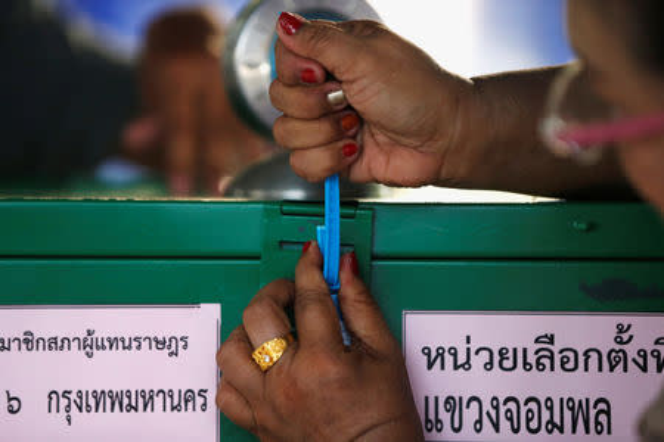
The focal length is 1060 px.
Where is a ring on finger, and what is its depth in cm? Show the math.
Position in the image: (270, 351)
Opposite edges: (257, 363), (291, 335)
Size in the image = sqrt((291 - 257)**2 + (363 - 335)**2) = 44 px
Real size ~ 2.2 cm
Depth = focal length * real size / size in the image = 1060 * 2.2 / 44 = 53.0 cm
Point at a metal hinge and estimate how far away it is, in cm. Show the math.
Position in the image: (303, 230)
Opposite edges: (263, 242), (372, 229)
Size in the image = sqrt((372 - 263)**2 + (242 - 229)**2) = 110 px
Real size ~ 5.9 cm
Depth = focal length * real size / size in the image = 1060 * 5.9 / 110 = 56.9 cm
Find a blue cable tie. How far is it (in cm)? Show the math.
Position in the image: (332, 246)
Opposite edges: (328, 177), (346, 345)
Size in the image = sqrt((346 - 328)**2 + (345 - 177)**2) = 169 px
Real size ~ 8.9 cm
Depth = focal length * real size / size in the image = 1060 * 8.9 / 169 = 55.8 cm
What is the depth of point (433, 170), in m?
0.622
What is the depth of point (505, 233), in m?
0.566
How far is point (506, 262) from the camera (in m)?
0.569
